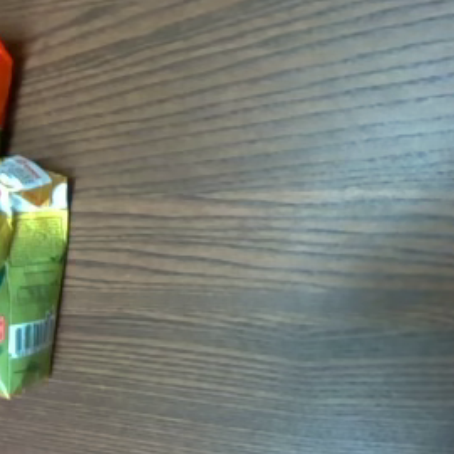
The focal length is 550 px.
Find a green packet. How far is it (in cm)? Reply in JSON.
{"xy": [10, 195], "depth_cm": 31.7}
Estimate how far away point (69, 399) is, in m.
0.343
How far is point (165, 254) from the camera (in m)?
0.322
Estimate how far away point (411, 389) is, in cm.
27.6
